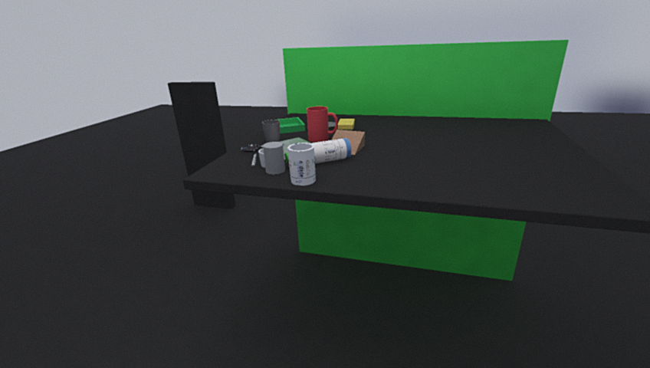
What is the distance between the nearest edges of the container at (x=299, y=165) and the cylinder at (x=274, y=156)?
2.1 in.

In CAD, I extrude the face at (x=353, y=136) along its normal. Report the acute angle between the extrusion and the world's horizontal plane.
64 deg.

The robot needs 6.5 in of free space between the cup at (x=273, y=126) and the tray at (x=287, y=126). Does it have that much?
No.

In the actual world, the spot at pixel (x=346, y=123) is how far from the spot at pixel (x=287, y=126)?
9.1 in.

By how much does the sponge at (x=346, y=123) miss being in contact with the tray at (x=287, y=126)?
5.2 in.

